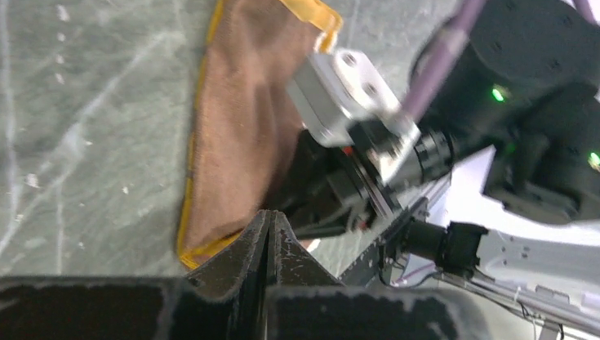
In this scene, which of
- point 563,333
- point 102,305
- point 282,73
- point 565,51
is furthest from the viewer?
point 563,333

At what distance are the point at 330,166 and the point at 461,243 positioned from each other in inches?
16.59

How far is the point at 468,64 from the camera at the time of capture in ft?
0.606

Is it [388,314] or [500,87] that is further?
[500,87]

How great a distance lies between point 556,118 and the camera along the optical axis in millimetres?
201

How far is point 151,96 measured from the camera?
0.210m

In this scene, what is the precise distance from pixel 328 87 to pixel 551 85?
0.353 feet

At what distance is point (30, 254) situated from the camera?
6.79 inches

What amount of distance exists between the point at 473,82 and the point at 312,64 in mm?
89

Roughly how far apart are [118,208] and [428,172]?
20.1cm

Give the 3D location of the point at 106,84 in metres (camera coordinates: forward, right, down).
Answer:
(0.187, -0.106, -0.047)

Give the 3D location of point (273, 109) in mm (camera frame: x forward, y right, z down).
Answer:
(271, -20, -47)

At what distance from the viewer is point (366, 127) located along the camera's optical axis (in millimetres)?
163

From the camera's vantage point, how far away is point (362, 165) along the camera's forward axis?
21.3 centimetres

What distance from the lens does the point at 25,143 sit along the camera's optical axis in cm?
16.2

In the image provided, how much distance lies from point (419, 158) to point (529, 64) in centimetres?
8.2

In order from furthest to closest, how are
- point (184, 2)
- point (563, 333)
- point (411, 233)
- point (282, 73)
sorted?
point (563, 333) > point (411, 233) > point (282, 73) > point (184, 2)

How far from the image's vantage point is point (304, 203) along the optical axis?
0.812 feet

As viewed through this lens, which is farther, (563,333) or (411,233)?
(563,333)

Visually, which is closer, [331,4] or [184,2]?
[184,2]

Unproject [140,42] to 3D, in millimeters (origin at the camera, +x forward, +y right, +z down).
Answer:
(198, -92, -73)

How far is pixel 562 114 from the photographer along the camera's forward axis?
0.196 m

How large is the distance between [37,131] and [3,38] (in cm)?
4.2
